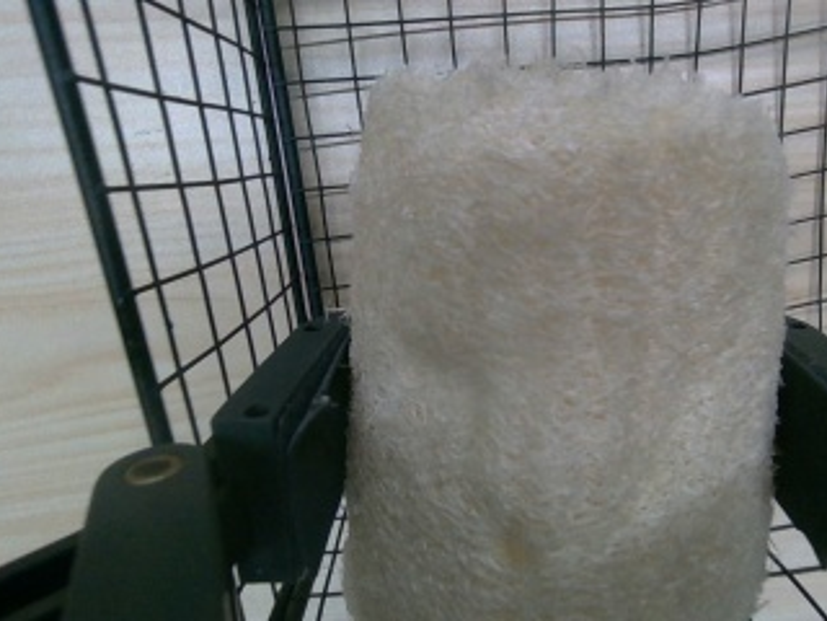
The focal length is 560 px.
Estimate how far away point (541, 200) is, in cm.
6.3
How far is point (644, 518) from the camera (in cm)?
7.0
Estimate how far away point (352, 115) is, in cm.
14.3
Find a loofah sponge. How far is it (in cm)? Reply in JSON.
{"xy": [572, 192], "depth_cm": 6.3}
